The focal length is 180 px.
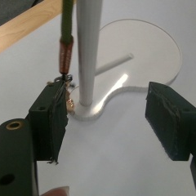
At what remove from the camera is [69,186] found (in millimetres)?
227

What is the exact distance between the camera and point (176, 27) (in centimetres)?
38.9

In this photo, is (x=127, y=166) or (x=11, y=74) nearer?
(x=127, y=166)

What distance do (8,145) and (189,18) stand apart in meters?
0.466

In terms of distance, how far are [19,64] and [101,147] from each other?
202mm

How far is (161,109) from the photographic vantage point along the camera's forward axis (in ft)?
0.309

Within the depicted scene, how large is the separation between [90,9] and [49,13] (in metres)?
0.324

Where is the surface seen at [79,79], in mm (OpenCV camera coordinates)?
(-22, -22, 214)

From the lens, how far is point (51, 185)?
0.743ft

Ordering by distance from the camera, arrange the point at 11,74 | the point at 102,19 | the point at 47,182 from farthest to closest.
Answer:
the point at 102,19 > the point at 11,74 > the point at 47,182

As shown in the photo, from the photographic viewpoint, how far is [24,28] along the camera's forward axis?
38.0 centimetres

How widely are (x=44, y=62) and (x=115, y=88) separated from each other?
0.136m

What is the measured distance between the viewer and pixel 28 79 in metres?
0.296

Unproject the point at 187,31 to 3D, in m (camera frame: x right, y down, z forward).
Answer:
(0.195, -0.145, 0.386)

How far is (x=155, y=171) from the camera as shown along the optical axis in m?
0.245

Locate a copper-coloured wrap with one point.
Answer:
(66, 45)

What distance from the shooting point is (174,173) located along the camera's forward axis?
0.809 feet

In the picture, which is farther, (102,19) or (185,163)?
(102,19)
